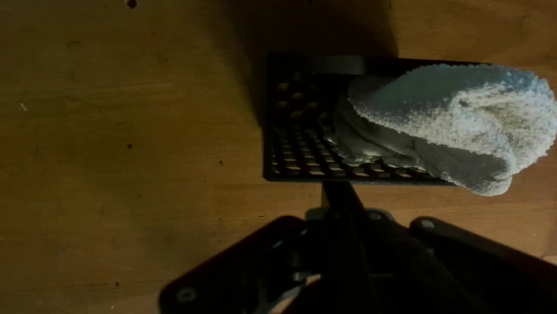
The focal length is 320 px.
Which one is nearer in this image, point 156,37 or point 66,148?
point 156,37

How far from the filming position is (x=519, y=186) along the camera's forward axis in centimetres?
36.5

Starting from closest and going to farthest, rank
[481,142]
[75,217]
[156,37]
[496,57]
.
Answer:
[481,142] → [156,37] → [496,57] → [75,217]

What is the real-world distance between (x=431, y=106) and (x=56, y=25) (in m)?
0.316

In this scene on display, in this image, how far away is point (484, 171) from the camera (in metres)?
0.175

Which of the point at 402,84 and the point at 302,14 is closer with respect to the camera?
the point at 402,84

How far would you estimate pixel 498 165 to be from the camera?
0.168 meters

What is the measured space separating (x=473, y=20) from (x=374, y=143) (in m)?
0.184

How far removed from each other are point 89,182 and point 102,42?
14.2 cm

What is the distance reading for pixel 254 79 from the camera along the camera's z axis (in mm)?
310

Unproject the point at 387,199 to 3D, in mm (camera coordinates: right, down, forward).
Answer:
(122, 46, 361)

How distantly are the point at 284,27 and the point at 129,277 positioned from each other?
0.326 meters

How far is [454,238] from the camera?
11.1cm

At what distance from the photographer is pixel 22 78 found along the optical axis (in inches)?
11.69

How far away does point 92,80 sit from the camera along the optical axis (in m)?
0.301

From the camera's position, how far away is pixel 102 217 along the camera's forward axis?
0.347 m

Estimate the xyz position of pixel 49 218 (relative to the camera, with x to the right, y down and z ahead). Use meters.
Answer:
(-0.248, 0.064, 0.344)

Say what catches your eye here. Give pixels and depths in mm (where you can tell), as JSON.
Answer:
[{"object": "towel", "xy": [439, 109], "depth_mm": 152}, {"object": "basket", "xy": [269, 131]}]
